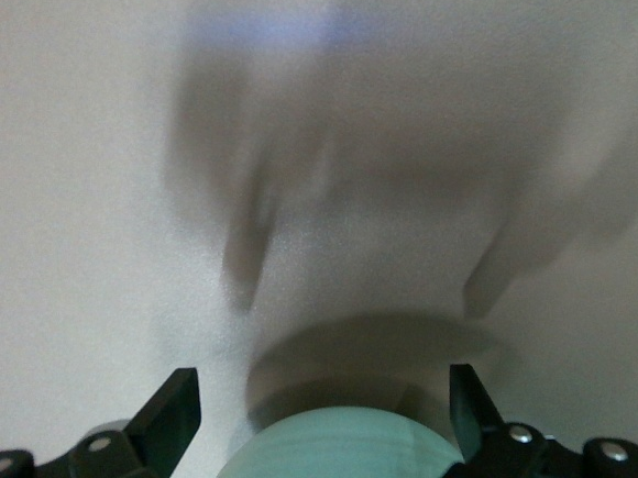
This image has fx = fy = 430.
The gripper, to aim squarely at the green bowl seen at (x=341, y=445), must move in the image down.
In the left-right direction, the green bowl seen at (x=341, y=445) is displaced from the claw by 6 mm to the right.
